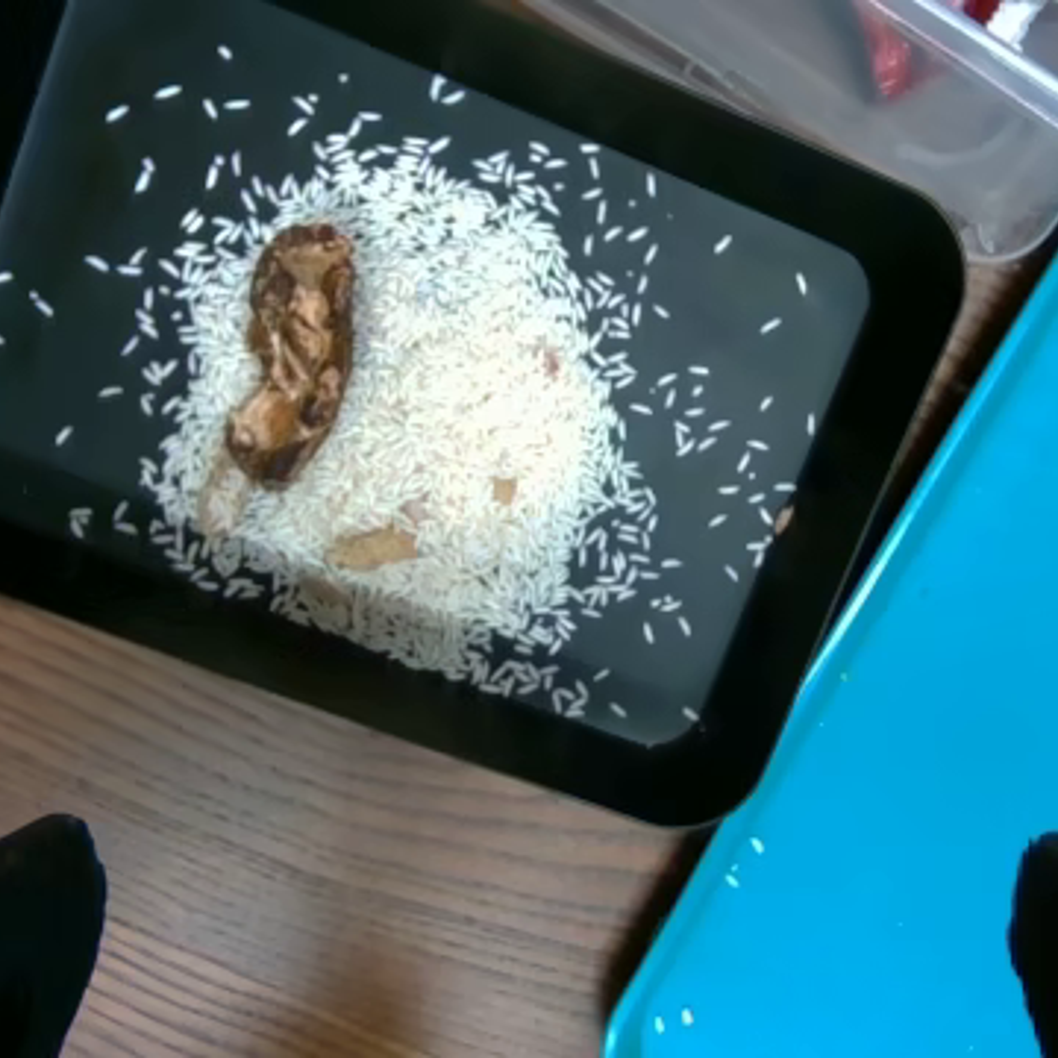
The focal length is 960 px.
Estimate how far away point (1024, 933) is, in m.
0.094
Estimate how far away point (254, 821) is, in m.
0.302
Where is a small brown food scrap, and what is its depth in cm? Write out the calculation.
Position in the image: (301, 312)
Endpoints: (273, 487), (318, 223)
Apparent size = √((318 - 273)² + (487 - 223)²) = 268 px
True size ≈ 7.3 cm
Depth = focal length · true size / apparent size = 960 · 7.3 / 268 = 26.1 cm
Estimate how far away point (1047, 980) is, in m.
0.089
